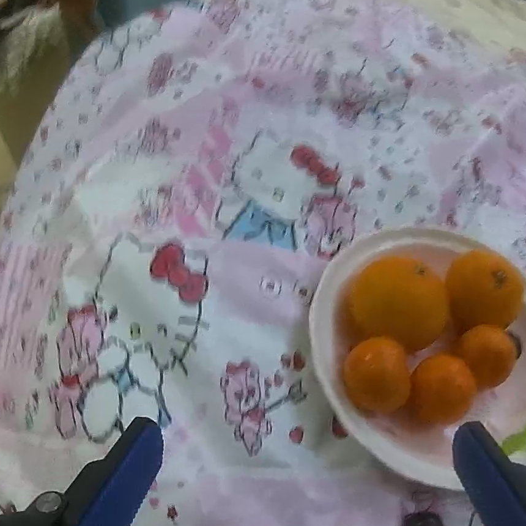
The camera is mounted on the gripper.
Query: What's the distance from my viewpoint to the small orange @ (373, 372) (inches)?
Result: 7.9 inches from the camera.
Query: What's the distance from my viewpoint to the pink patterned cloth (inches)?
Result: 12.1 inches from the camera.
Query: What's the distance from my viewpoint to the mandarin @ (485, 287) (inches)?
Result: 9.1 inches from the camera.
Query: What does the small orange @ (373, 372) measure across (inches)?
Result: Somewhere near 1.5 inches.
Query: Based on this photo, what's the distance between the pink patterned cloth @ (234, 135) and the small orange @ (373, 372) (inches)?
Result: Approximately 9.6 inches.
